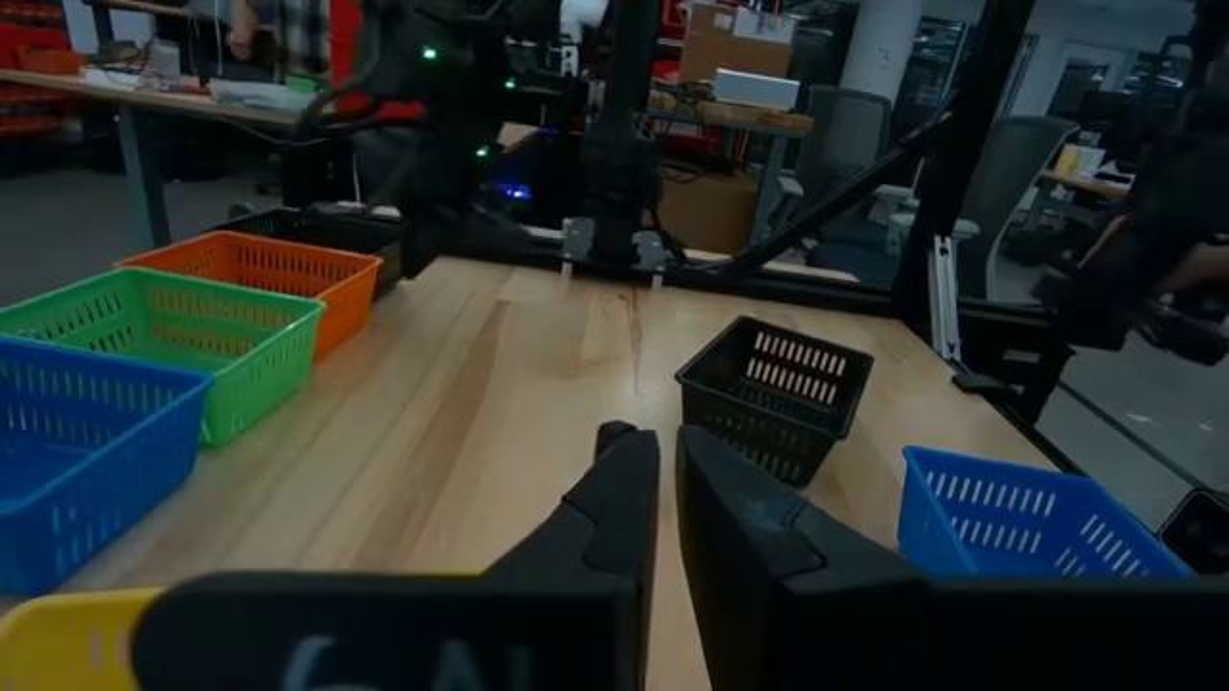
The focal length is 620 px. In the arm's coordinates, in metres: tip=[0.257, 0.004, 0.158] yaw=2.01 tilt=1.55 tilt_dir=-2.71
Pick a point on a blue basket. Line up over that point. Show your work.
Blue basket: at (1001, 519)
Where the gripper would land: below the image
Gap right in the image ≈ 0.241 m
Gap up in the image ≈ 0.214 m
Image right, in the arm's axes = (cos(yaw), sin(yaw)) = (cos(2.01), sin(2.01)) = (-0.425, 0.905)
Image up, in the arm's axes = (-sin(yaw), cos(yaw)) = (-0.905, -0.425)
Move = gap right * image right + gap up * image up = 0.241 * (-0.425, 0.905) + 0.214 * (-0.905, -0.425) = (-0.296, 0.127) m
New position = tip + move = (0.257, 0.004) + (-0.296, 0.127) = (-0.039, 0.131) m
Distance to move = sqrt((-0.296)^2 + 0.127^2) = 0.322 m
Already lined up (within 0.02 m)? 0.322 >= 0.02, so no
